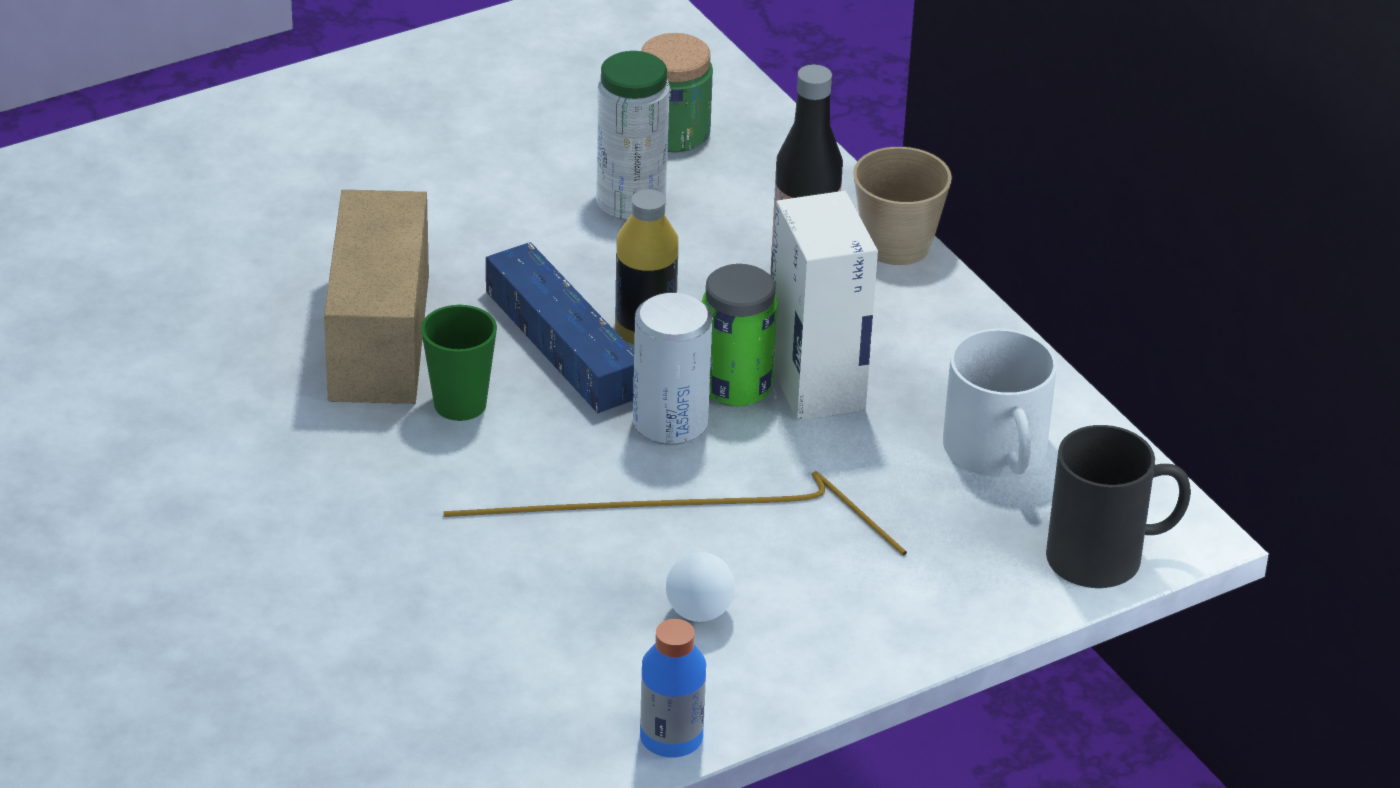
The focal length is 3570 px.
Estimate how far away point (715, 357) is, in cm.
311.7
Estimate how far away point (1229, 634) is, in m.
3.794
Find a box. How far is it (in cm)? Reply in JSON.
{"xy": [562, 325], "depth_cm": 316.6}
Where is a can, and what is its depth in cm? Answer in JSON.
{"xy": [672, 368], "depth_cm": 304.8}
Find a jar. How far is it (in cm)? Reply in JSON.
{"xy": [741, 333], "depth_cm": 309.2}
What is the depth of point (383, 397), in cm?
313.5
